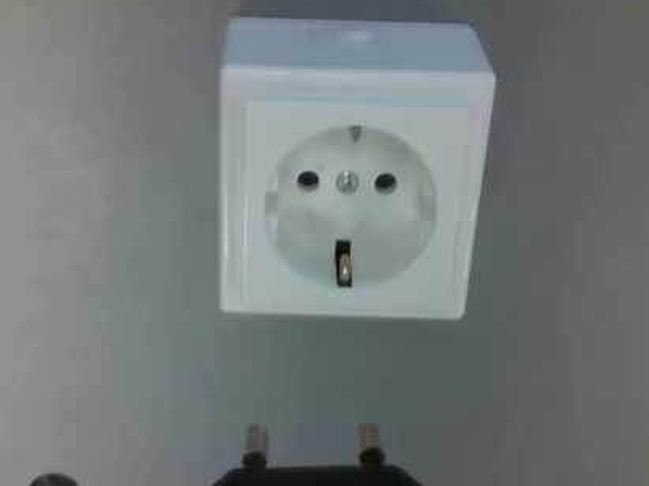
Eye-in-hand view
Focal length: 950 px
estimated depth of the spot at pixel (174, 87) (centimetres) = 25.7
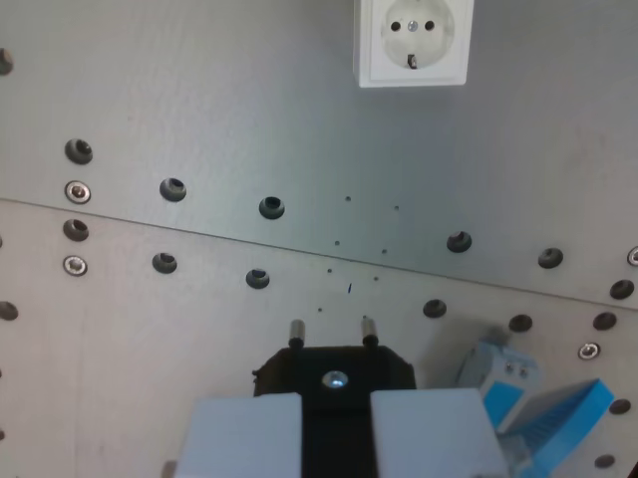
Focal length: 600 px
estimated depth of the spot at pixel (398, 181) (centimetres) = 42.2
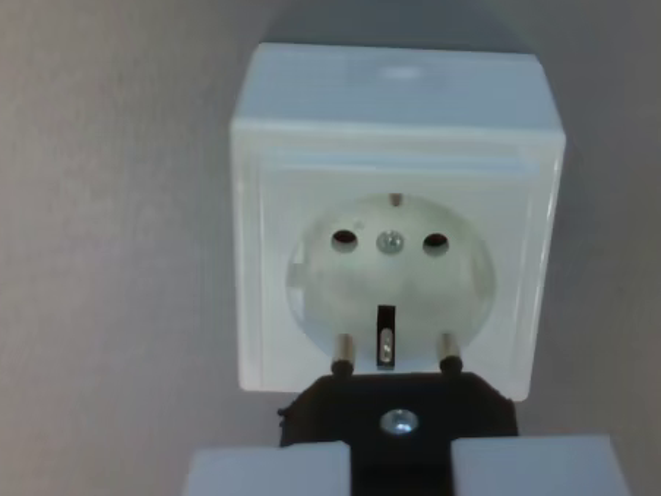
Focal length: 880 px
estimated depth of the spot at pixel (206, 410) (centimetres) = 24.7
